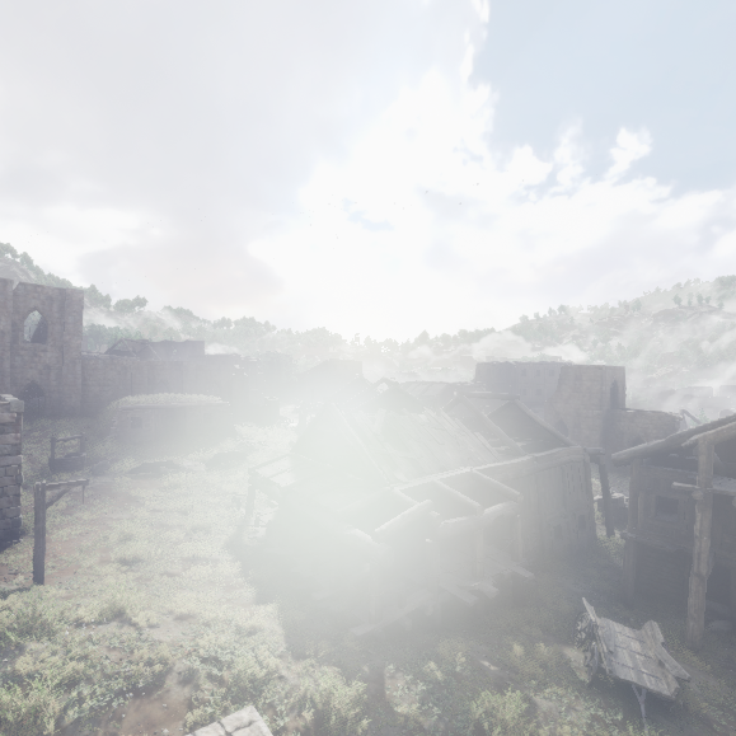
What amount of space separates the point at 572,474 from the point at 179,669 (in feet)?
68.0

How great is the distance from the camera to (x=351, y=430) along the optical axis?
18.4 metres

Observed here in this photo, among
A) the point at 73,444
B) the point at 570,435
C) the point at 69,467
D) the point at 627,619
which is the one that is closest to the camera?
the point at 627,619

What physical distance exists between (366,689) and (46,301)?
3748 centimetres

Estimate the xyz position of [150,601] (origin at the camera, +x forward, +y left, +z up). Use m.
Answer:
(12.64, 6.95, -7.50)

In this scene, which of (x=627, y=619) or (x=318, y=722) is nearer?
(x=318, y=722)

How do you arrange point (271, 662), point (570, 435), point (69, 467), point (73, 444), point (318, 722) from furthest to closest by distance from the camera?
point (570, 435)
point (73, 444)
point (69, 467)
point (271, 662)
point (318, 722)

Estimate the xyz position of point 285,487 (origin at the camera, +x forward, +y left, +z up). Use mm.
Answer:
(17885, 3701, -5372)

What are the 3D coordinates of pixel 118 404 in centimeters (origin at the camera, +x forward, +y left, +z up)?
(3009, 1889, -289)

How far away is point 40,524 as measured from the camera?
1307 cm

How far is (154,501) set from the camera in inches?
865

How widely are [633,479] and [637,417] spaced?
2708cm

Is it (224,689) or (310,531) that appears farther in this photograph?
(310,531)

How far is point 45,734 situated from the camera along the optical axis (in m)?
7.75

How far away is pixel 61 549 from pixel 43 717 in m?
9.98

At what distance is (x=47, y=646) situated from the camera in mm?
9545

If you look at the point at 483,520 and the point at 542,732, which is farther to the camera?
the point at 483,520

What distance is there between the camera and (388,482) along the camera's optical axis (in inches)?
642

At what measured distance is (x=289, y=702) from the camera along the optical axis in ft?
31.1

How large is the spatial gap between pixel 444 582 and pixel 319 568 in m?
4.84

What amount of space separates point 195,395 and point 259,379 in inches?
1625

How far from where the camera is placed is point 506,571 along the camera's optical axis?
1562cm

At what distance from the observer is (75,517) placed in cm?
1868
